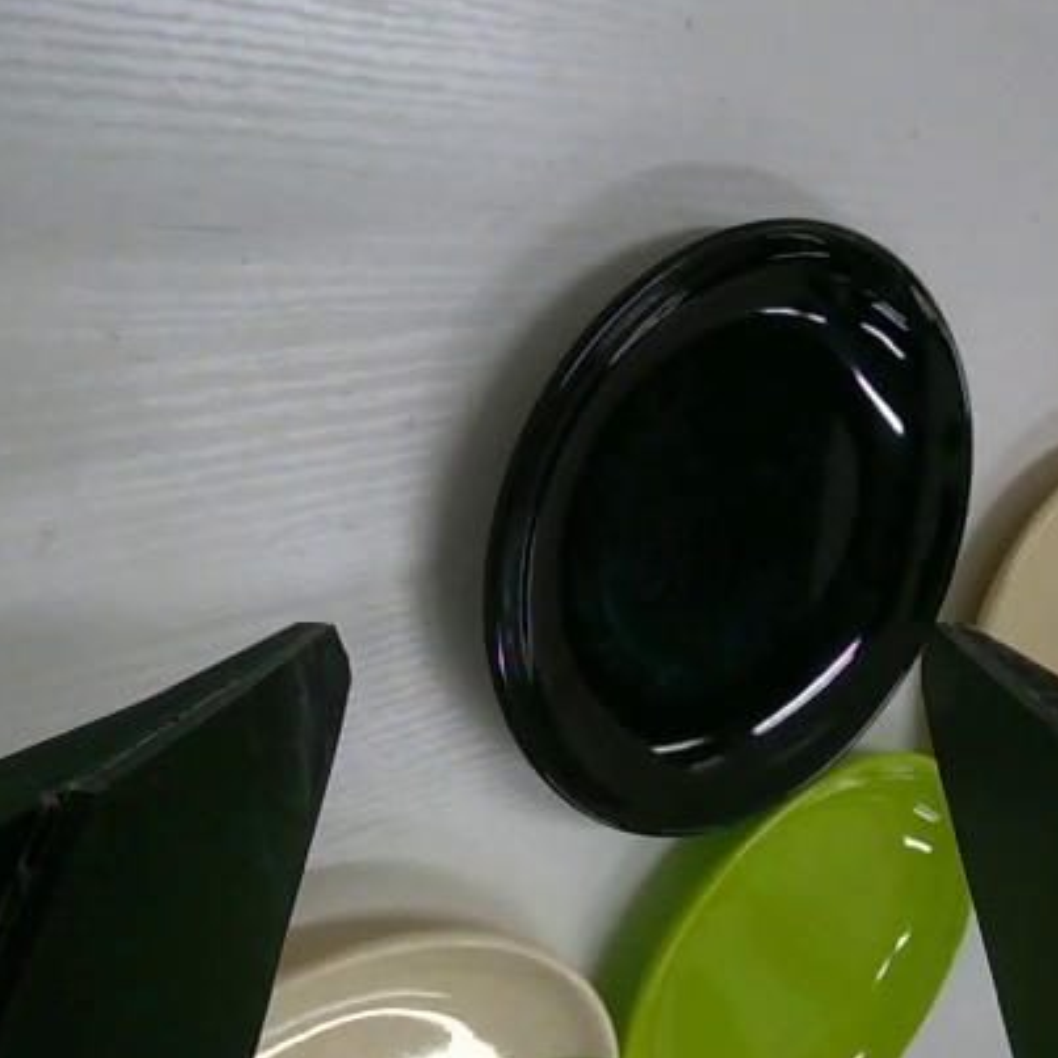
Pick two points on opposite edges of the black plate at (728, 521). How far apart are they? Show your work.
Real span ≈ 14.5 cm
Opposite edges: (585, 811), (871, 241)
Apparent span = √((871 - 585)² + (811 - 241)²) = 638 px
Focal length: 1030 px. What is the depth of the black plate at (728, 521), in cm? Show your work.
Distance = focal length × real span / apparent span = 1030 × 14.5 / 638 = 23.4 cm
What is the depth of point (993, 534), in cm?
33.3
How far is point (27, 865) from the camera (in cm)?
7.6
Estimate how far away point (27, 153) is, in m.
0.15
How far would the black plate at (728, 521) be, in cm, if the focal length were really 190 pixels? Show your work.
Distance = focal length × real span / apparent span = 190 × 14.5 / 638 = 4.3 cm
